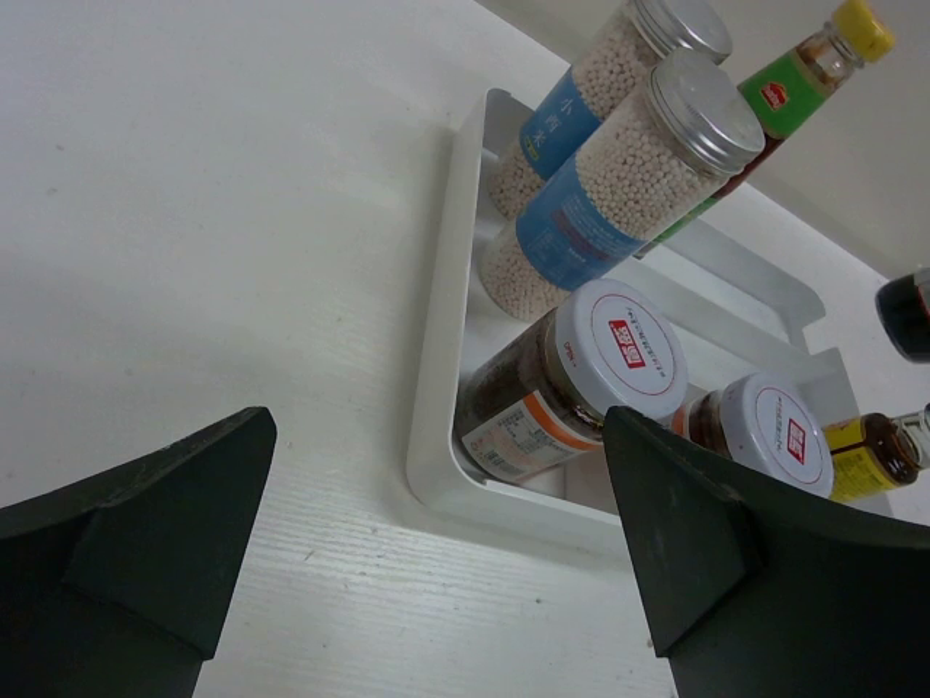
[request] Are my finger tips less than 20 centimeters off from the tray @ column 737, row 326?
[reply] no
